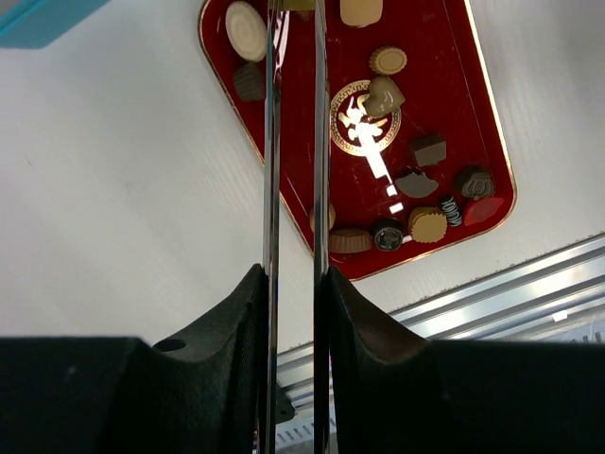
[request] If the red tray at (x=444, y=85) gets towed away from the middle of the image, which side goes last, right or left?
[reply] left
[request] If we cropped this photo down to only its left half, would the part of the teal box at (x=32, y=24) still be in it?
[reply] yes
